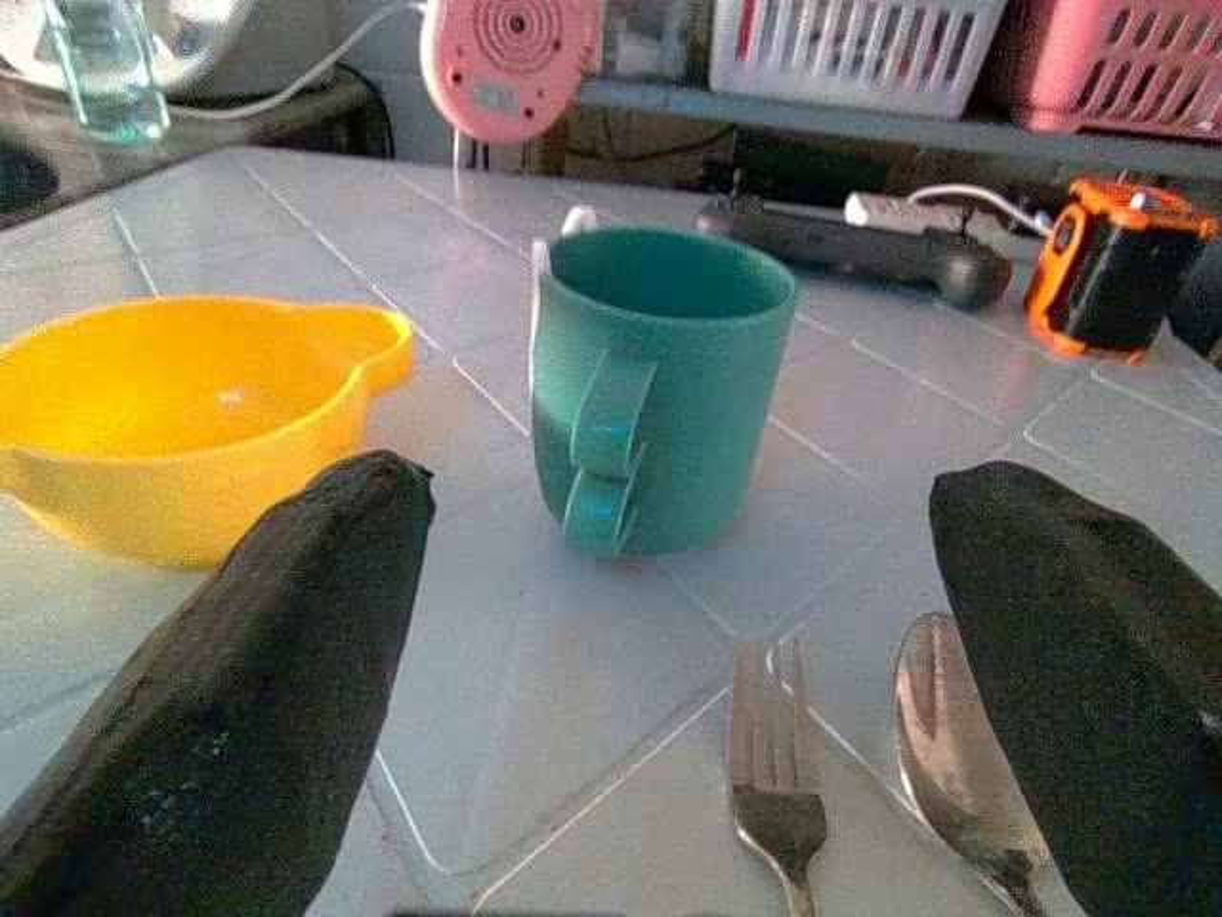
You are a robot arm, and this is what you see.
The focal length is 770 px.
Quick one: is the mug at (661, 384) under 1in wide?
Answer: No
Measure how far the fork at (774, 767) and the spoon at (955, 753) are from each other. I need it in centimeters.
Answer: 4.2cm
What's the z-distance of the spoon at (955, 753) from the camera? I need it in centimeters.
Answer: 18.0cm
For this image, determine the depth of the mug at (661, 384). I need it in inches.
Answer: 7.8in
